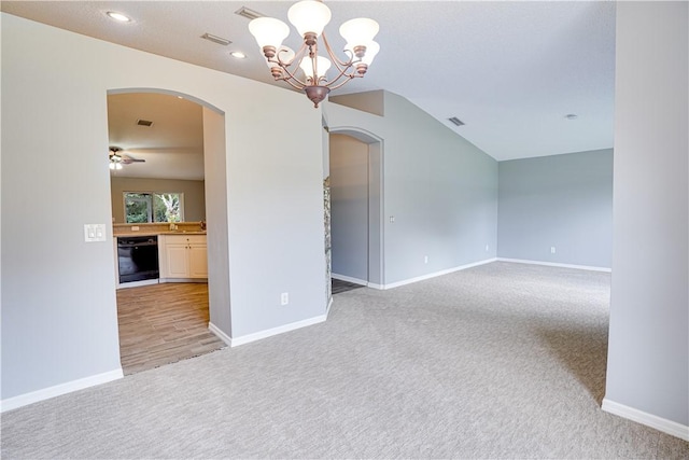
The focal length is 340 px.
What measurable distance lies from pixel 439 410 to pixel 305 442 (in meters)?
0.86

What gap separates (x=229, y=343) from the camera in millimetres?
3242

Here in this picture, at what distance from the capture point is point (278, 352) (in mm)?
3074

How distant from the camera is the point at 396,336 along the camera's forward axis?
3439mm

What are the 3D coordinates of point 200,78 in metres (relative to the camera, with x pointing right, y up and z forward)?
(-1.23, 1.30, 2.94)

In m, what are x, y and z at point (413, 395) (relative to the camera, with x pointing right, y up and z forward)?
(0.48, -1.13, 2.35)

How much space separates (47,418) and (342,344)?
2.15m

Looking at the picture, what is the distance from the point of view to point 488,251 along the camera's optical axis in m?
8.02

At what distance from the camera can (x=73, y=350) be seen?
8.08 ft

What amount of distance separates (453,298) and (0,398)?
4587mm

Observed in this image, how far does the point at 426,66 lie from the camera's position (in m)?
3.93

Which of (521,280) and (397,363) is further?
(521,280)

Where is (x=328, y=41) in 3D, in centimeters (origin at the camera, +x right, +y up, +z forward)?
(-14, 174, 318)

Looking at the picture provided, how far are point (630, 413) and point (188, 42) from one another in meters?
4.37

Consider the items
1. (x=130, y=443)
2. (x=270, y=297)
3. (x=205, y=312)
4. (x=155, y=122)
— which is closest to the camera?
(x=130, y=443)

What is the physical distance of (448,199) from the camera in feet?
21.8

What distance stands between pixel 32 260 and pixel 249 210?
1578mm

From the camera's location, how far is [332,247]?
20.9ft

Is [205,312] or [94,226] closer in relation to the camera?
[94,226]

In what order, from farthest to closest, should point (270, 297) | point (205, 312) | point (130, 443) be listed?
1. point (205, 312)
2. point (270, 297)
3. point (130, 443)

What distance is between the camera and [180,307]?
14.8 ft

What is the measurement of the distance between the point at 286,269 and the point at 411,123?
137 inches

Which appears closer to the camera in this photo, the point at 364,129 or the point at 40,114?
the point at 40,114
